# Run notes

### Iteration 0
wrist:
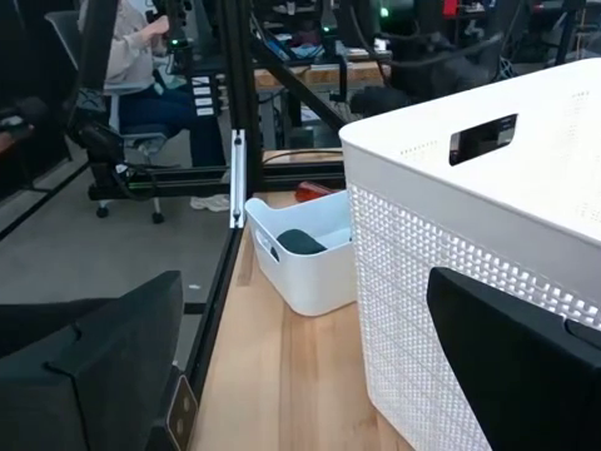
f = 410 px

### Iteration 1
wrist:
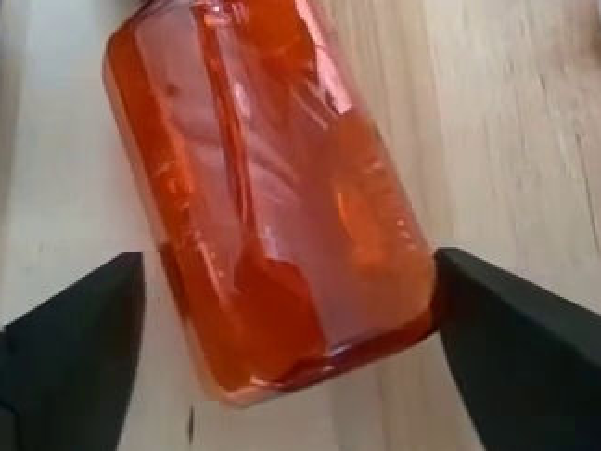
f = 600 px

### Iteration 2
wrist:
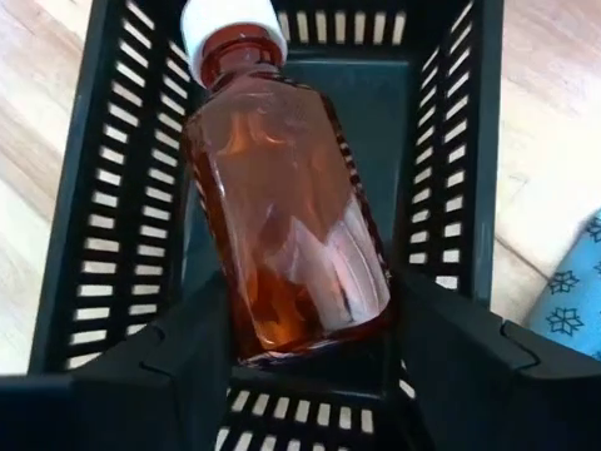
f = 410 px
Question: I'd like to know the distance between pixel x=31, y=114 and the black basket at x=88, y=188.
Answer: 9.7 centimetres

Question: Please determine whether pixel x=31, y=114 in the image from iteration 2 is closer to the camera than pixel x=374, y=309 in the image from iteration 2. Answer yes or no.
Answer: no

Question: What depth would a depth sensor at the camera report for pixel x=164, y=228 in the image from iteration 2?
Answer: 15.0 centimetres

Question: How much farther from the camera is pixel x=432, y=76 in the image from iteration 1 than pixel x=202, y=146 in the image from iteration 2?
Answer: 3.4 centimetres

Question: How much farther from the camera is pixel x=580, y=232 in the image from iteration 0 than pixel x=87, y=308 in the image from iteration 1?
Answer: 5.2 centimetres

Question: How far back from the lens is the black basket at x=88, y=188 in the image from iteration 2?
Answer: 11.1 centimetres

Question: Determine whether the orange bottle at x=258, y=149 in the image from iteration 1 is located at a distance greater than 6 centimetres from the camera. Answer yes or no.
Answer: yes

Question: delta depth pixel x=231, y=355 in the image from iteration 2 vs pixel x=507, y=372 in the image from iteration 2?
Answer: 2.7 centimetres

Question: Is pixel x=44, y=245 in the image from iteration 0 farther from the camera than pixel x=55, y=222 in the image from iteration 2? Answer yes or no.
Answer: yes

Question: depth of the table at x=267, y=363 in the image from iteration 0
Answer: 35.8 centimetres

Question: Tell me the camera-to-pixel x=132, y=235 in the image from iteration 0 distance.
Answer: 216.1 centimetres

